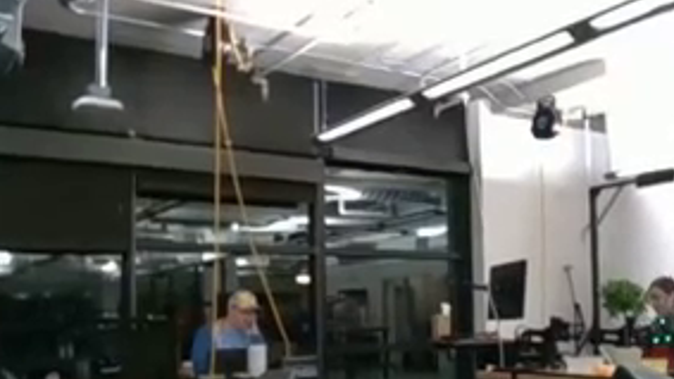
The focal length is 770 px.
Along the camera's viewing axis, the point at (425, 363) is 16.4ft out.
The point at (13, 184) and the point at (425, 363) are 8.7ft apart.
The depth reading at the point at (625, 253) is 14.1ft.
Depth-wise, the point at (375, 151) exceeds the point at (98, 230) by 2.4ft.
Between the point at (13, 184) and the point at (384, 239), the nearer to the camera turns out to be the point at (13, 184).
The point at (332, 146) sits 16.7ft from the camera.
